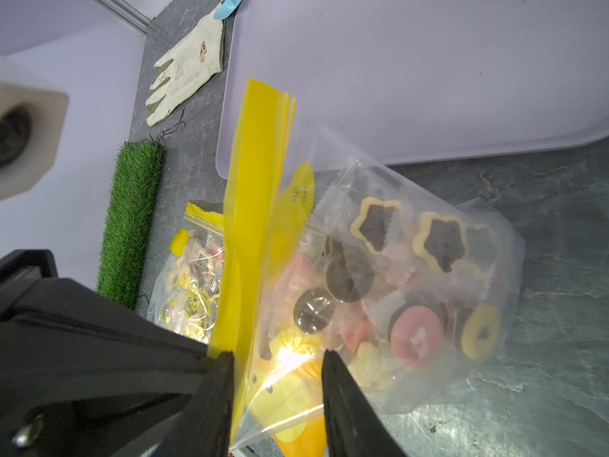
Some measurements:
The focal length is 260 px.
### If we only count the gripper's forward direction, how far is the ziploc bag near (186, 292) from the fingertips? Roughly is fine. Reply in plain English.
Around 0.20 m forward.

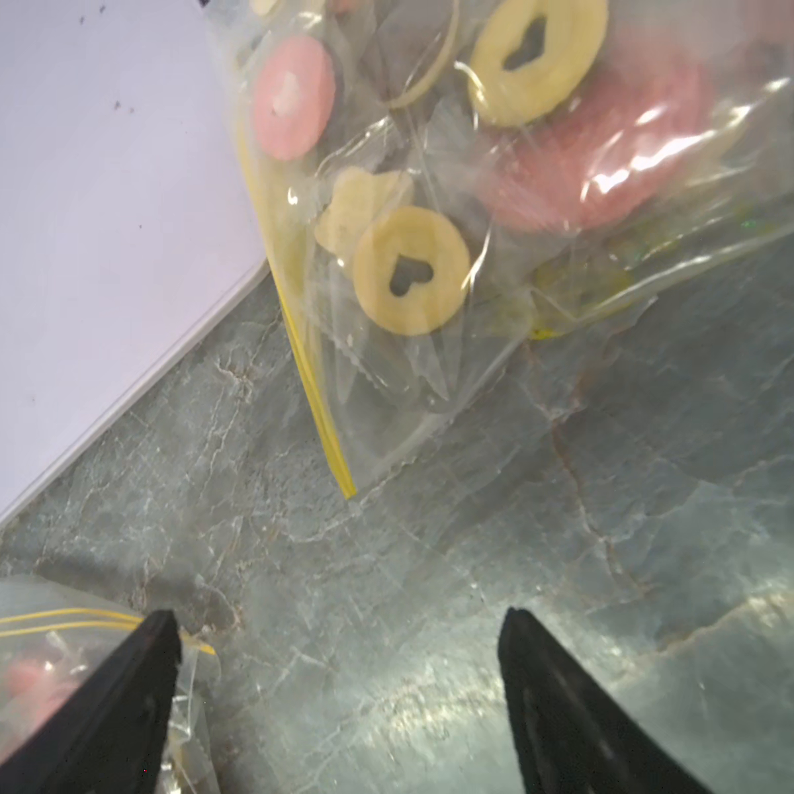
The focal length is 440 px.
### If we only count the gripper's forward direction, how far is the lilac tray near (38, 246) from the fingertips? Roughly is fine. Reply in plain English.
Around 0.17 m forward.

